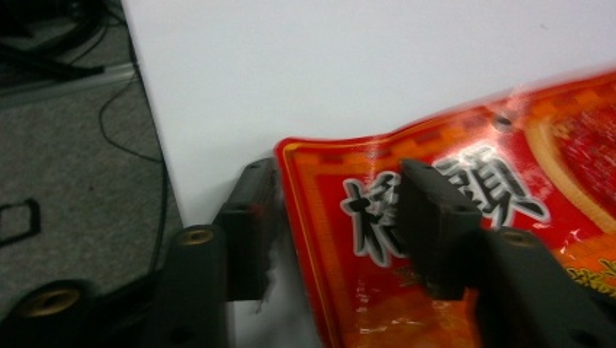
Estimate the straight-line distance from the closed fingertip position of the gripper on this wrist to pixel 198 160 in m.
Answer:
0.052

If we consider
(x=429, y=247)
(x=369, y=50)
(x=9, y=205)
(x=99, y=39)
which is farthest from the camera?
(x=99, y=39)

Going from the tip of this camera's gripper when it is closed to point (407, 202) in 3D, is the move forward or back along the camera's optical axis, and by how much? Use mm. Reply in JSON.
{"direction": "back", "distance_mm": 30}

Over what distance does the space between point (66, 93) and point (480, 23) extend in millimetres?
1152

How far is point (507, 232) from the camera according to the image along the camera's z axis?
0.217 feet

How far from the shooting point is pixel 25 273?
0.686m

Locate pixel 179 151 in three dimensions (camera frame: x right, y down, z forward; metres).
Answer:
(-0.049, -0.009, 0.120)

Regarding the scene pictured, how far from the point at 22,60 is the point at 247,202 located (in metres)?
1.151

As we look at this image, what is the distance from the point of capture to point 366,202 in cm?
10.0

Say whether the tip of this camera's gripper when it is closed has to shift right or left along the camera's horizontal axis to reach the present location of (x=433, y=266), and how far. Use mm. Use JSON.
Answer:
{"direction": "right", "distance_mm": 19}

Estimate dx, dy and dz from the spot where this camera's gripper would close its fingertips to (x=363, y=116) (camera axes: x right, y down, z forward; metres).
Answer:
(0.014, -0.032, 0.020)

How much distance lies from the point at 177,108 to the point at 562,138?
15.0 cm

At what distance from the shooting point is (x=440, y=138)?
11.8cm

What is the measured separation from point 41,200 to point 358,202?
3.116 ft

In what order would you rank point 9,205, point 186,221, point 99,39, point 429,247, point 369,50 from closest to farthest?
point 429,247 < point 186,221 < point 369,50 < point 9,205 < point 99,39

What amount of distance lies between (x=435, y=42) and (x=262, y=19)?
91 millimetres

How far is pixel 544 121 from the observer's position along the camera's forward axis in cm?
12.0

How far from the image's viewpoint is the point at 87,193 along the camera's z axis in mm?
786

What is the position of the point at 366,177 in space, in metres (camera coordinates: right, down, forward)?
(0.019, 0.001, 0.105)

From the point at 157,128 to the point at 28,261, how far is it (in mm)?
830

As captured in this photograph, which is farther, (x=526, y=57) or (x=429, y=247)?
(x=526, y=57)

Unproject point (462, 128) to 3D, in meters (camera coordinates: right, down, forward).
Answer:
(0.059, -0.018, 0.120)

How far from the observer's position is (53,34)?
1.053 metres

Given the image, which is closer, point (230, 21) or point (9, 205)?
point (230, 21)

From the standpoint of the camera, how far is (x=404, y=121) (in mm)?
133

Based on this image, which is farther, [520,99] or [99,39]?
[99,39]

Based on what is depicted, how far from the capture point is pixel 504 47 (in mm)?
164
